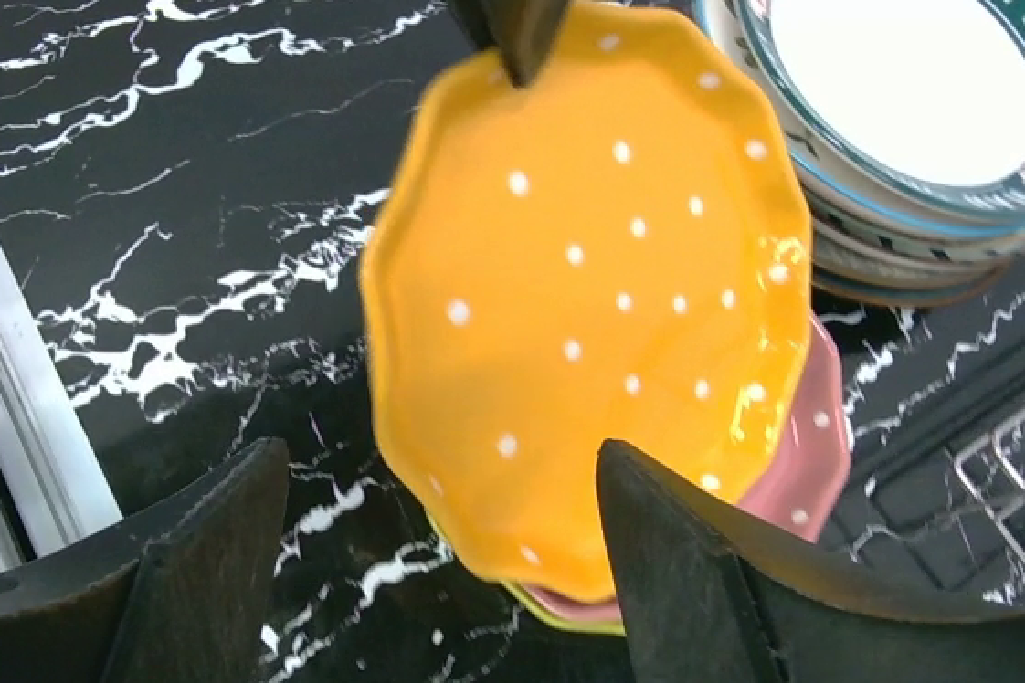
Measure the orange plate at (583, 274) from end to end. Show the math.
True size ≈ 19.0 cm
Edge pixels: (584, 0), (584, 599)
Size in pixels = 599 − 0 = 599 px
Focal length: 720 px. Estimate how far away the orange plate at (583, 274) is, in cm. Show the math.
Depth = focal length × true size / size in pixels = 720 × 19.0 / 599 = 22.8 cm
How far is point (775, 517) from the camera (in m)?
0.287
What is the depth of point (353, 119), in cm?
37.2
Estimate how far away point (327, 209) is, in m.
0.346
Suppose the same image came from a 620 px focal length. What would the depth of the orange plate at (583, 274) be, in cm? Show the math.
Depth = focal length × true size / size in pixels = 620 × 19.0 / 599 = 19.7 cm
